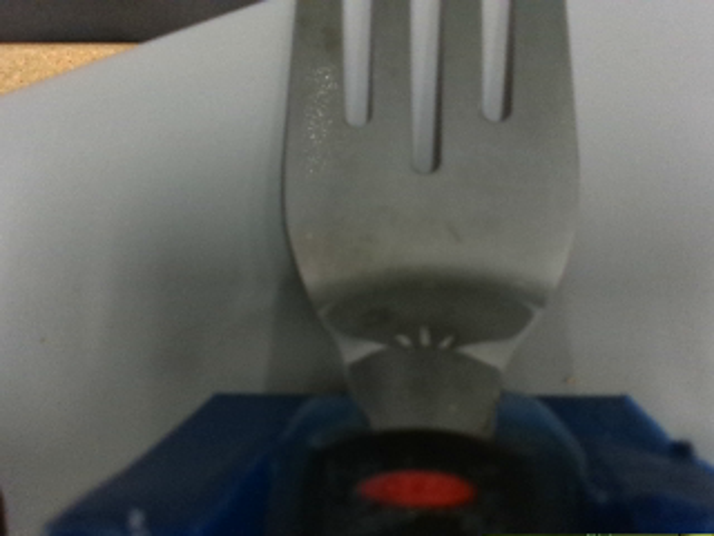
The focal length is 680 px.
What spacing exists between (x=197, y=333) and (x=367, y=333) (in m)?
0.03

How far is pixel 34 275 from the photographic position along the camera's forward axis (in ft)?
0.34

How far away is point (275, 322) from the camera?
9.7 centimetres

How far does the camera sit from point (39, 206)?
0.345ft

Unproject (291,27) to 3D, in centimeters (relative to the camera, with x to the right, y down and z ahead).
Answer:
(-1.2, -3.8, 10.9)

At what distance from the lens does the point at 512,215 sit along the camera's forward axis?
0.09 meters

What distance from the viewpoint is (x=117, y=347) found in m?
0.10

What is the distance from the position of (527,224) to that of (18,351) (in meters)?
0.07

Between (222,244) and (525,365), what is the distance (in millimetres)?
47

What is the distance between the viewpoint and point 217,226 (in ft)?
0.33

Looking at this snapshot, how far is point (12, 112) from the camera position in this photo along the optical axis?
0.11 m

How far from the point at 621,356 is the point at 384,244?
0.04 metres

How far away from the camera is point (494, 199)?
9.5 centimetres

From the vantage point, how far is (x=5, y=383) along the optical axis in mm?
99

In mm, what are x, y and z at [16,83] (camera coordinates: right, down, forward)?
(-205, -107, 402)

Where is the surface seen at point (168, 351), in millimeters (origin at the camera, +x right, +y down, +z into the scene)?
(-28, 12, 98)

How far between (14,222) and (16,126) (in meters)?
0.02
